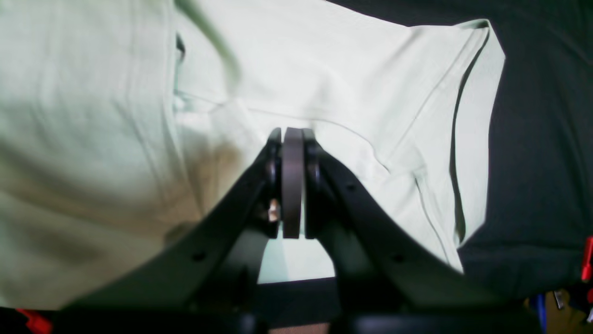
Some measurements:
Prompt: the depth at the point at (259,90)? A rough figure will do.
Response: 18 centimetres

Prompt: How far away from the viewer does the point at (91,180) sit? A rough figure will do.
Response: 16 centimetres

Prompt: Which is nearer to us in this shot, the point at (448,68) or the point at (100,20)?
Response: the point at (100,20)

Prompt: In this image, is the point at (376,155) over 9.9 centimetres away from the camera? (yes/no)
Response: yes

